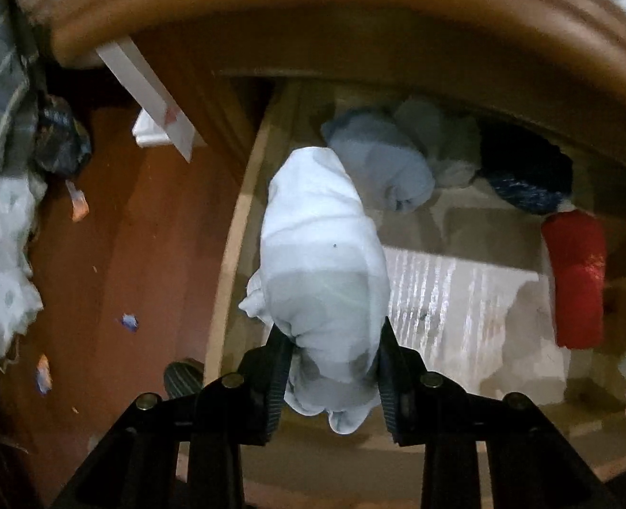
Distance from camera to the reddish floor at 143,235 minus distance to the spot at 453,190: what is it? -> Roughly 12.5 inches farther from the camera.
Say the depth of the open drawer at 234,259. -> Looks like 7.2 inches.
Which is nearer in depth, the spot at 364,267 or the light blue roll at 382,164? -> The spot at 364,267 is closest.
How far back from the lens is the red roll at 575,278? -> The red roll at 575,278 sits about 6.8 inches away.
Assess if the spot at 312,353 is at a larger distance from the camera than the spot at 395,290. Yes or no? -> no
